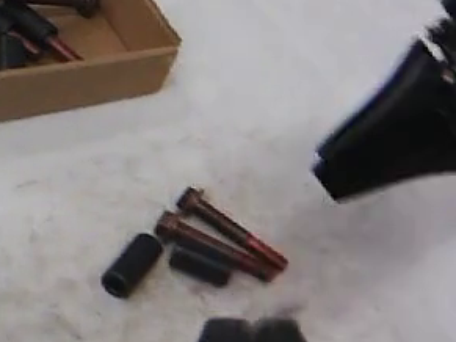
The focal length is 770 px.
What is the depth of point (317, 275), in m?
0.456
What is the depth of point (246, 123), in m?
0.528
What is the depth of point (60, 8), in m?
0.537
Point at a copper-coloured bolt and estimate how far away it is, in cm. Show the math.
Position in the image: (193, 203)
Endpoints: (182, 196), (286, 258)
Span in the image = sqrt((286 - 182)**2 + (258 - 196)**2) = 121 px
True span ~ 7.0 cm
Depth = focal length * true span / span in the image = 770 * 7.0 / 121 = 44.5 cm
